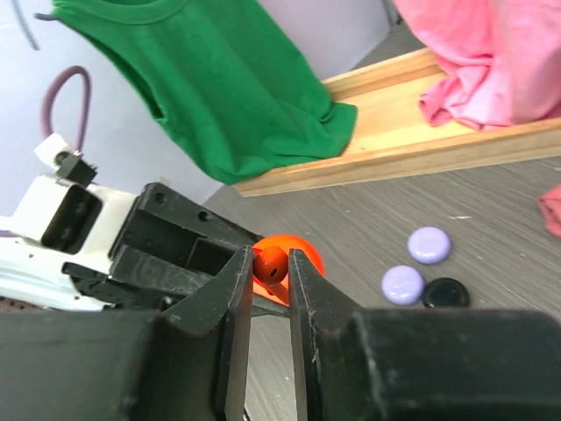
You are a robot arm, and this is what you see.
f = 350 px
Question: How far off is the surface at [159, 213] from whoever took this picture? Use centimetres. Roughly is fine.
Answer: 23 cm.

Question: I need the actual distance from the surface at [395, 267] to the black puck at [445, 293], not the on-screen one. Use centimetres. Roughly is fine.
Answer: 7 cm.

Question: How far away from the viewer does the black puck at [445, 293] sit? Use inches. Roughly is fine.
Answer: 15 in.

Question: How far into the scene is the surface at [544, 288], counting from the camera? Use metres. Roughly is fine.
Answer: 0.35 m.

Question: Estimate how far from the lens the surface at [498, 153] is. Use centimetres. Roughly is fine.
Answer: 44 cm.

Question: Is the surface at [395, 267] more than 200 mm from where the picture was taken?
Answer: Yes.

